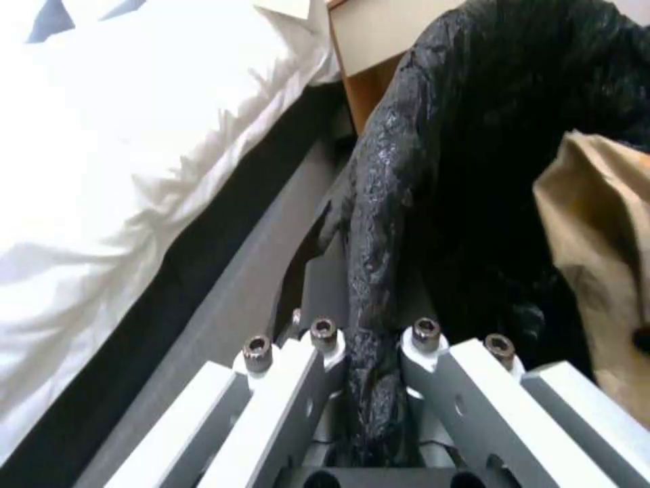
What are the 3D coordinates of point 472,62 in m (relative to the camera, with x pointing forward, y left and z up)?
(0.135, -0.060, 0.057)

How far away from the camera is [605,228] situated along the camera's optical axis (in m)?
0.15

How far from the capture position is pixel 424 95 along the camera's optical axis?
118 millimetres

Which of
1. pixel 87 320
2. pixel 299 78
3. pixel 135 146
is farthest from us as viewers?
pixel 299 78

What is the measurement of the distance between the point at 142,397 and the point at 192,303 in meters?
0.14

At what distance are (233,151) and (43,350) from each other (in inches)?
15.00

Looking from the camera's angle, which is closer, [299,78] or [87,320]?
[87,320]

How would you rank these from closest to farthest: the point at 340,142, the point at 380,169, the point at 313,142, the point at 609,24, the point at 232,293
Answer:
the point at 380,169, the point at 609,24, the point at 232,293, the point at 313,142, the point at 340,142

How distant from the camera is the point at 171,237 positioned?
1.723ft

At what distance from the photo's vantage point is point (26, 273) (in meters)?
0.35

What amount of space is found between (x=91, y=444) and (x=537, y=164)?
0.54m

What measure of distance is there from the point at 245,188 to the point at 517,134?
611mm

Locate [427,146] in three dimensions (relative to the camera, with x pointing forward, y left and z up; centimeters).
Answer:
(11.8, -3.6, 2.7)

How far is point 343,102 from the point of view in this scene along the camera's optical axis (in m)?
1.25

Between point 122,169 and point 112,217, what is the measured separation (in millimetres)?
53

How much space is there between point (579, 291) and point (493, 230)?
5.4 centimetres

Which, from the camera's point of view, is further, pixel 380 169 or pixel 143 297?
pixel 143 297

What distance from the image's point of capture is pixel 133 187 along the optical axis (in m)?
0.46

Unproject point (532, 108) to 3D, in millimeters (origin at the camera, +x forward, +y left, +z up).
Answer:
(164, -103, 52)

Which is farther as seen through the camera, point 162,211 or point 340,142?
point 340,142

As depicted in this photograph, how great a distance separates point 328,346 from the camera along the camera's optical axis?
0.10m

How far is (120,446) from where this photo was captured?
458 mm

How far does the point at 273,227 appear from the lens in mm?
785
